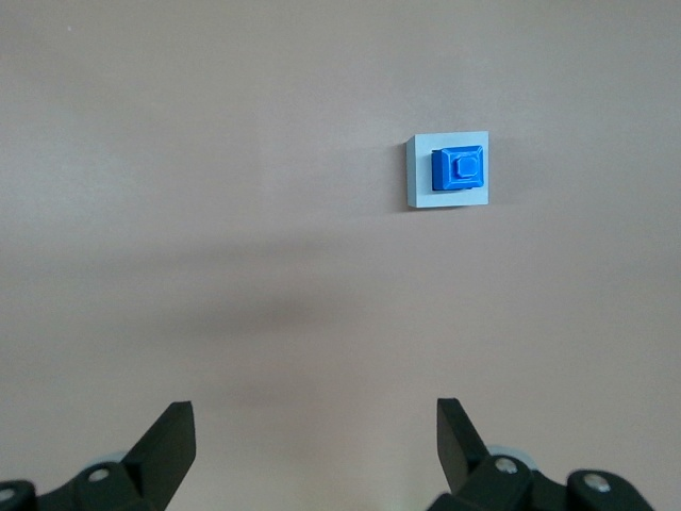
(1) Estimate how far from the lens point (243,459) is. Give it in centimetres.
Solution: 66.1
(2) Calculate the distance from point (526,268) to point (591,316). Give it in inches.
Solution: 5.1
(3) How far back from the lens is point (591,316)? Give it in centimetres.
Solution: 61.9
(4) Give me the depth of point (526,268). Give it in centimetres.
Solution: 60.8
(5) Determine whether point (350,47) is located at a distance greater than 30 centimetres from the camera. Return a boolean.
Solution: True
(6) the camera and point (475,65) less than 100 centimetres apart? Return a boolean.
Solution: True
